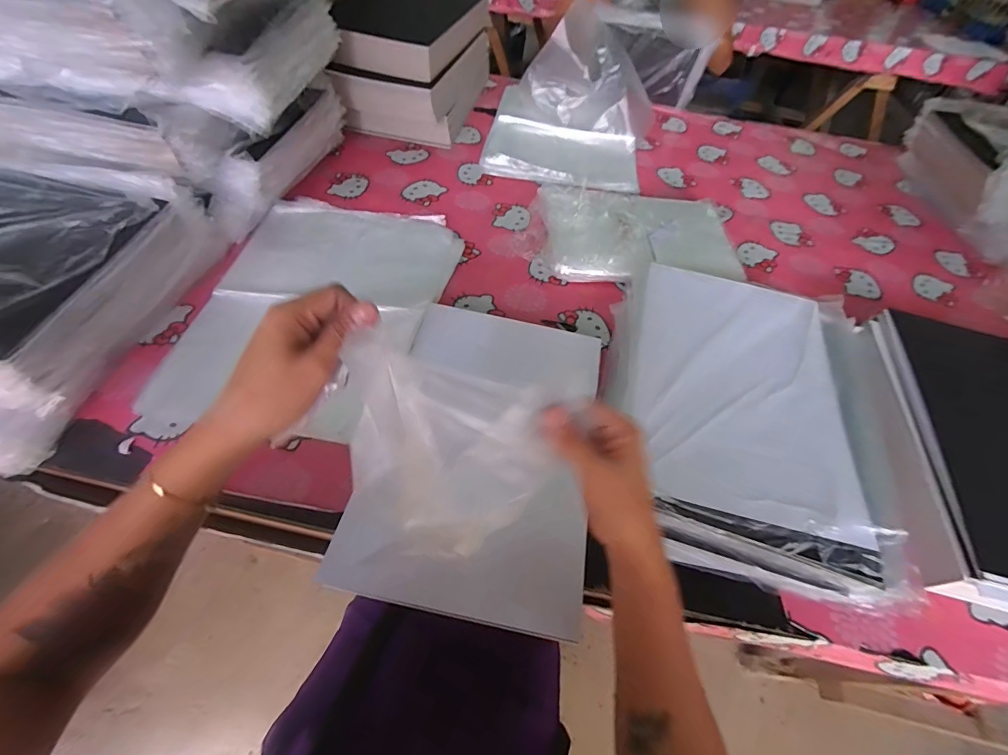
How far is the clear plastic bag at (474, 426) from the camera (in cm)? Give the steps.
Edges: (354, 332), (577, 408)
True size ≈ 16.8 cm
Size in the image = sqrt((577 - 354)^2 + (408 - 332)^2) = 236 px
Focal length ≈ 430 px
Depth = focal length * true size / size in the image = 430 * 16.8 / 236 = 30.6 cm
